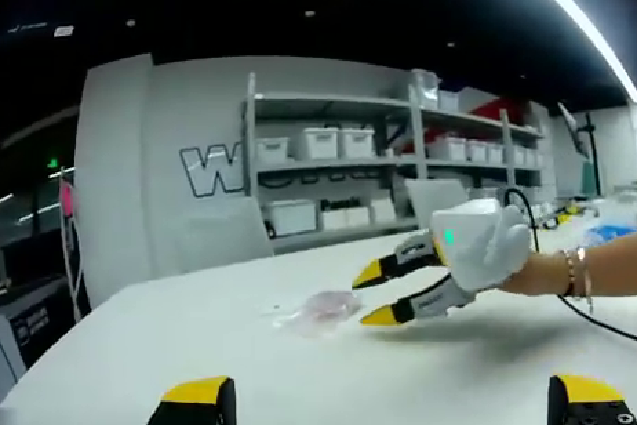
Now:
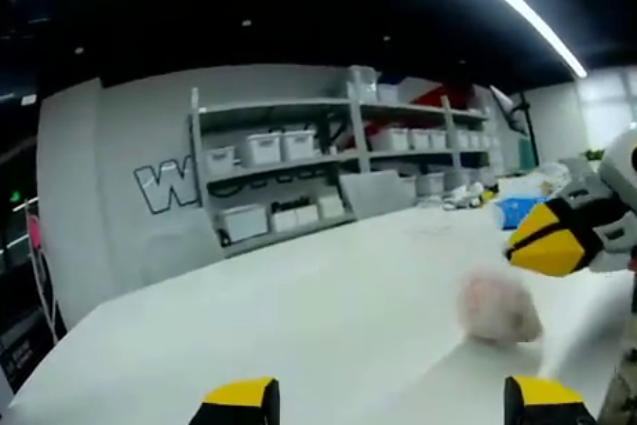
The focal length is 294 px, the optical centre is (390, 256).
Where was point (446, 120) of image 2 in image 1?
[503, 134]
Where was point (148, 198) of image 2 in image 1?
[192, 180]
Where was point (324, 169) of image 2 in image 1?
[379, 171]
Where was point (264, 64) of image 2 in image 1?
[323, 58]
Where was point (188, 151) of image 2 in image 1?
[239, 137]
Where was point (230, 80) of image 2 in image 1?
[288, 71]
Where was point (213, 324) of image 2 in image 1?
[273, 342]
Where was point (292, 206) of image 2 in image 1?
[343, 205]
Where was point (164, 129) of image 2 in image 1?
[216, 112]
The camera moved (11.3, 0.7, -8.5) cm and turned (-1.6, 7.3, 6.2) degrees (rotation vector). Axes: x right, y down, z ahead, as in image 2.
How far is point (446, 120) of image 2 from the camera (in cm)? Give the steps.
Same point in image 1: (503, 134)
Lens distortion: too large to triangulate
Estimated depth ≈ 349.8 cm
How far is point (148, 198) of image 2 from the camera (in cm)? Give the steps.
Same point in image 1: (192, 180)
Lens distortion: too large to triangulate
Estimated depth ≈ 185.1 cm
